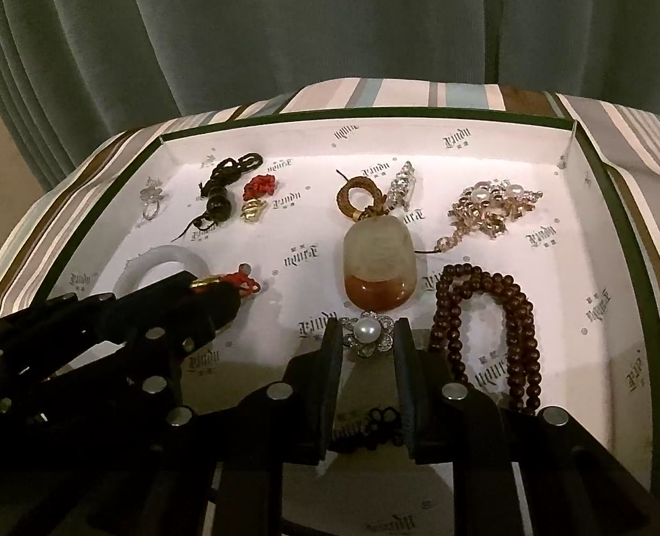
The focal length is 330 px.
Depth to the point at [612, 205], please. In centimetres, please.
Depth: 10.8 centimetres.
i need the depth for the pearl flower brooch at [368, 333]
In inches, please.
5.0 inches or so.
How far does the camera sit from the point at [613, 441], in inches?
I'd say 3.0 inches.
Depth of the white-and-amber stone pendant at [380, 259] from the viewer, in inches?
Maybe 5.6 inches.
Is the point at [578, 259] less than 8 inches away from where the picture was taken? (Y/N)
Y
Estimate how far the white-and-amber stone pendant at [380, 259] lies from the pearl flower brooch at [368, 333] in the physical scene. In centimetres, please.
3.4 centimetres
